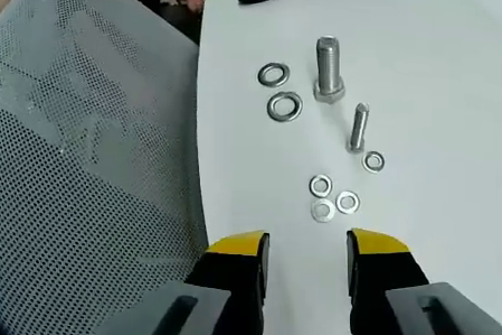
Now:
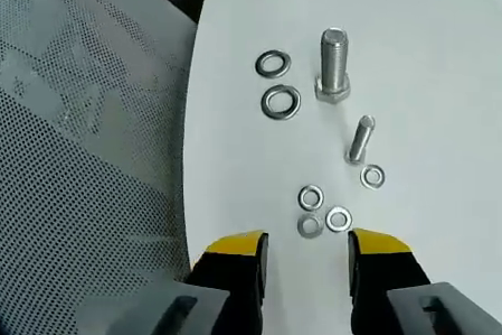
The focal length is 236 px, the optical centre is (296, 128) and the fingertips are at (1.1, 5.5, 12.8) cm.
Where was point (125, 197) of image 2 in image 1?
[135, 216]
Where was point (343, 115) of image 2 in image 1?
[341, 112]
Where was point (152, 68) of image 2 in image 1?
[153, 91]
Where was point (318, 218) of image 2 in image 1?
[328, 203]
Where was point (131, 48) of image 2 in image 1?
[133, 72]
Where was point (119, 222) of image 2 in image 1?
[129, 241]
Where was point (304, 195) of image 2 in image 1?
[314, 183]
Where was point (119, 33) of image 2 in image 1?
[120, 57]
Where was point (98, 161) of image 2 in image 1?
[104, 183]
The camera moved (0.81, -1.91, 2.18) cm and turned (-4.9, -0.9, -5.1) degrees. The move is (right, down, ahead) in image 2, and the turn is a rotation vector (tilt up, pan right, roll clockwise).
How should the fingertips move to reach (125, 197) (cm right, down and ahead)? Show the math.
Same point in image 1: (135, 216)
Lens distortion: too large to triangulate
Depth ≈ 16.1 cm
Right of the camera ≈ -15.0 cm
Down from the camera ≈ 6.1 cm
Offset = (right, down, depth) − fingertips = (-15.0, 6.1, 16.1) − (1.1, 5.5, 12.8) = (-16.1, 0.6, 3.3) cm
If I closed now, would that point be between the fingertips? no
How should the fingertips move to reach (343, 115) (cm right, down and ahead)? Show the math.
Same point in image 1: (341, 112)
Lens distortion: small
Without the rotation = (341, 112) rotated by (4.9, 0.9, 5.1) degrees = (347, 96)
Shift in y = 96 − 115 = -19 px
Pixels from centre = 96 − 128 = -32 px
Depth = (focal length × move down − pixels from centre × move ahead) / shift = (236 × (-1.91) − (-32) × 2.18) / (-19) = (-450.76 − (-69.76)) / (-19) = -381 / (-19) = 20.1 cm
Right of the camera = (x − centre x) × depth / focal length = (343 − 296) × 20.1 / 236 = 4.0 cm
Down from the camera = (y − centre y) × depth / focal length = (115 − 128) × 20.1 / 236 = -1.1 cm
Offset = (right, down, depth) − fingertips = (4.0, -1.1, 20.1) − (1.1, 5.5, 12.8) = (2.9, -6.6, 7.3) cm
If I closed now, would that point be between the fingertips? no
